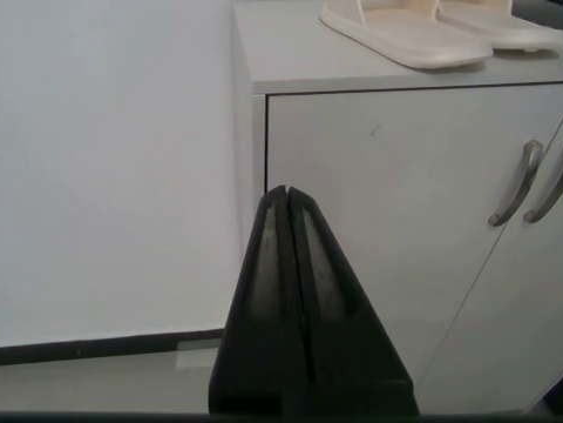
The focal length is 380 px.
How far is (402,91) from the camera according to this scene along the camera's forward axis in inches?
11.13

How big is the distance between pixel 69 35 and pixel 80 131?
127mm

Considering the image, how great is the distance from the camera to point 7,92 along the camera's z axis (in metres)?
0.484

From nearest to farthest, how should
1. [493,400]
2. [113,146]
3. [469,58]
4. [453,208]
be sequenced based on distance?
[469,58] < [453,208] < [113,146] < [493,400]

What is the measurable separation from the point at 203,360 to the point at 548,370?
0.650 m

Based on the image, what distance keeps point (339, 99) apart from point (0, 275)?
697 millimetres

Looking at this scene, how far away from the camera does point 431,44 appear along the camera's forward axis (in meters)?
0.277

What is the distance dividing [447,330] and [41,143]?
2.013ft

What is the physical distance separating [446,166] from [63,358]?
0.862 metres

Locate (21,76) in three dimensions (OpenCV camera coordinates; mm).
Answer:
(-339, -176, 476)

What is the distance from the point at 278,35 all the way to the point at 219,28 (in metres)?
0.188

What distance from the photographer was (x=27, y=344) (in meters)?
0.772

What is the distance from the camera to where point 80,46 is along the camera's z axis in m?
0.471

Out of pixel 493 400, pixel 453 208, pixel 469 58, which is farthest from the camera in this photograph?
pixel 493 400

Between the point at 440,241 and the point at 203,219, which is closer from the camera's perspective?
the point at 440,241

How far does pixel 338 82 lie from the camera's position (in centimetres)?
26.6

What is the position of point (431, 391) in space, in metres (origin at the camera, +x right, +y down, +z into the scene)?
(0.239, 0.289, 0.622)

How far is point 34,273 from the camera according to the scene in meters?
0.666

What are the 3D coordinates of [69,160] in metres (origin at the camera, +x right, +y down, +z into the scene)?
(-0.318, -0.077, 0.553)

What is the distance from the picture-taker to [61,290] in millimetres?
702

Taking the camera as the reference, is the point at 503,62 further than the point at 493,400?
No

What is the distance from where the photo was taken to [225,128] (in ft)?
1.838

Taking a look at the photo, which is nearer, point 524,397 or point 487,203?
point 487,203
